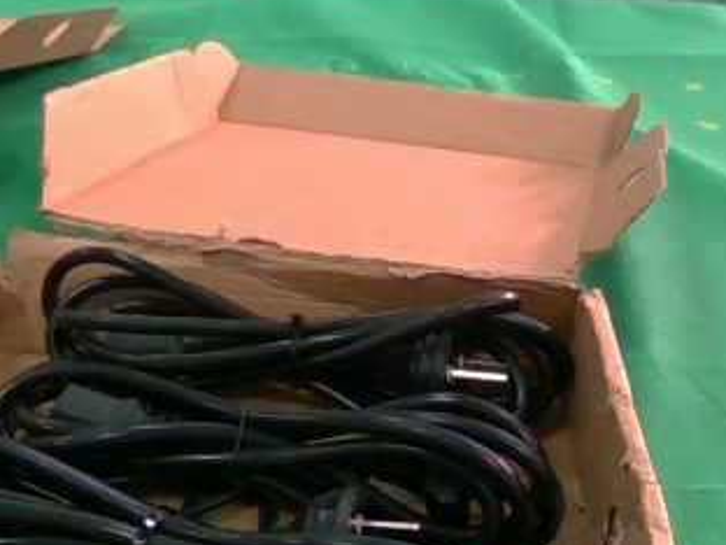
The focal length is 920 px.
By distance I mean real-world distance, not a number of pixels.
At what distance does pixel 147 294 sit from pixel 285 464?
102 millimetres

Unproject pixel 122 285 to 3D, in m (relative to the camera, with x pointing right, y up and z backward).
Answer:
(-0.093, -0.005, -0.362)

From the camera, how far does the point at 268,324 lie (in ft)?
1.075

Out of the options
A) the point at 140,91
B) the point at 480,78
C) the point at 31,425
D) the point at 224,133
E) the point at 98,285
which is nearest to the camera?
the point at 31,425

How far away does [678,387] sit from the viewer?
35.6 cm

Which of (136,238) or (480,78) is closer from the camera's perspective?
(136,238)

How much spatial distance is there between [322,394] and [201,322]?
0.164 feet

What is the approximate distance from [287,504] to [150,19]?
464 mm

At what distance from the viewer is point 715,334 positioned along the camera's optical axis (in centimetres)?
38.1

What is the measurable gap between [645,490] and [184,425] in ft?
0.475

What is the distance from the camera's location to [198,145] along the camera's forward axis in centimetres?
50.4

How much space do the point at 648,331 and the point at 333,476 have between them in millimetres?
160

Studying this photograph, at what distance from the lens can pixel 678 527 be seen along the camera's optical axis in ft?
0.999

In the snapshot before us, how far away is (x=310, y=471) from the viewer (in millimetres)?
300

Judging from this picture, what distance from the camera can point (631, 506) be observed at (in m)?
0.263

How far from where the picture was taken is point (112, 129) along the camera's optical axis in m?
0.449

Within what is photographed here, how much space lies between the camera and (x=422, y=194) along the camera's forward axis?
457 mm

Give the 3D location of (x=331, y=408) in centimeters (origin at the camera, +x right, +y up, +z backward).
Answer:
(-1.1, -4.9, -33.3)

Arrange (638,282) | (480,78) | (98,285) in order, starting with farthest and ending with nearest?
(480,78) > (638,282) > (98,285)

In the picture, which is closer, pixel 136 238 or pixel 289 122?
pixel 136 238

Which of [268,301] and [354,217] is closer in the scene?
[268,301]

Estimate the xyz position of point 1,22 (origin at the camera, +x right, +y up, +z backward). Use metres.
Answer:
(-0.263, 0.182, -0.664)

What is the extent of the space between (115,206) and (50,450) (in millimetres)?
148
